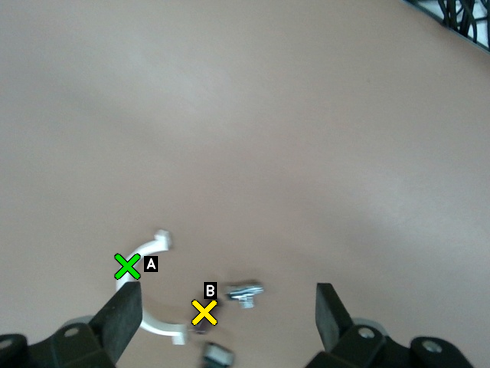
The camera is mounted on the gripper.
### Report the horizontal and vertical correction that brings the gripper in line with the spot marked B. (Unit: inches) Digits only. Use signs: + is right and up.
-2.4, -6.8

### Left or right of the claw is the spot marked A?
left

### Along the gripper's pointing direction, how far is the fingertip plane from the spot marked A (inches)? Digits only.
12.6

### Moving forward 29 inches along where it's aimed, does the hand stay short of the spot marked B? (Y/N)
N

